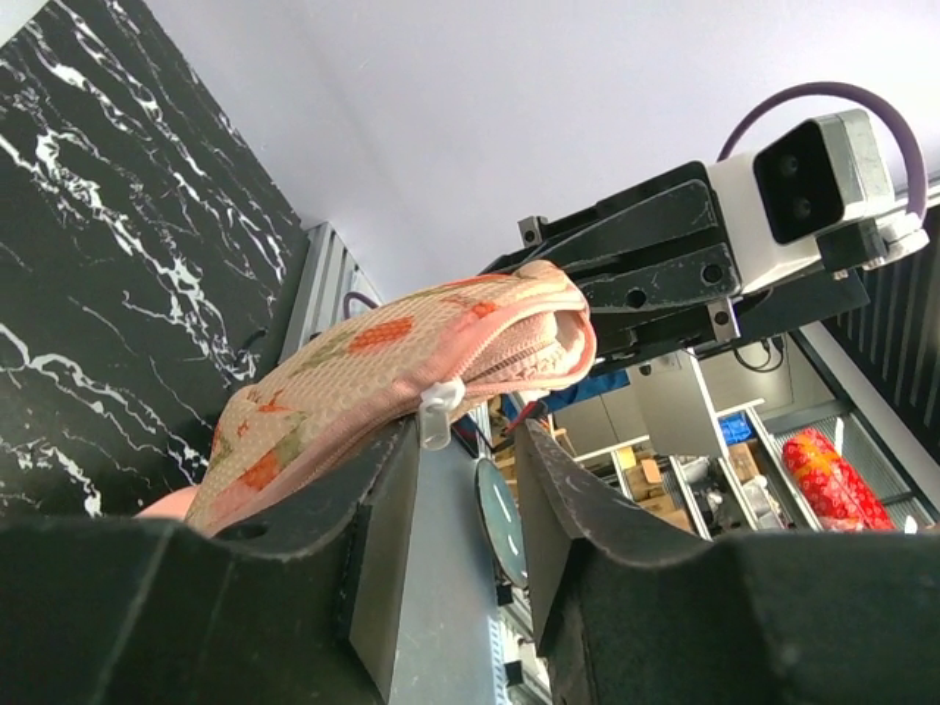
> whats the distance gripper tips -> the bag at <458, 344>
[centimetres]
~2.4 cm
